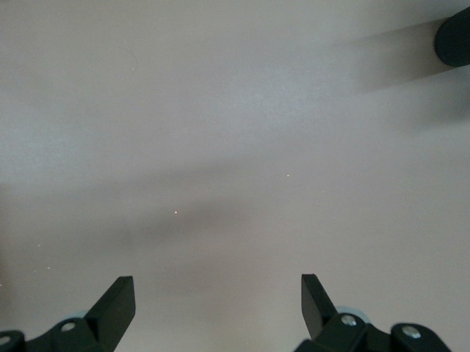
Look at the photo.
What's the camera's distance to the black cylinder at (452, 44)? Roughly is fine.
Judging by eye, the black cylinder at (452, 44) is 51 cm from the camera.
